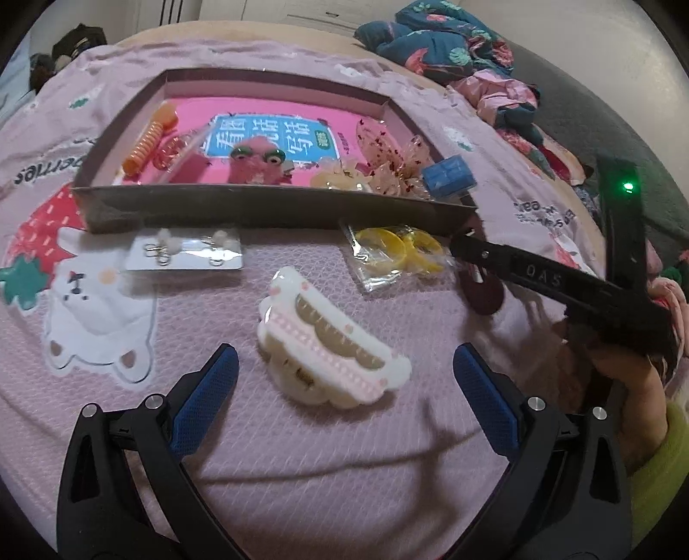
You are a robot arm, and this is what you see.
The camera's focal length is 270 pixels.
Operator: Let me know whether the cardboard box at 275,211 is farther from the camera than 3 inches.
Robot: Yep
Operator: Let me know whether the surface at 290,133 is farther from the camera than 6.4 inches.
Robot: Yep
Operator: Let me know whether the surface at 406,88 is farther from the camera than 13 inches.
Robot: Yep
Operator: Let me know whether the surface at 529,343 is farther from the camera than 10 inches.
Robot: Nope
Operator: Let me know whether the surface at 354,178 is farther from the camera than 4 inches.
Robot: Yep
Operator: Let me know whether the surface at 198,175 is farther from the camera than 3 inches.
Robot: Yep
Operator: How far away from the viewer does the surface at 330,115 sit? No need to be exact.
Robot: 11 inches
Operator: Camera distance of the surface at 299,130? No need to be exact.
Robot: 9 inches
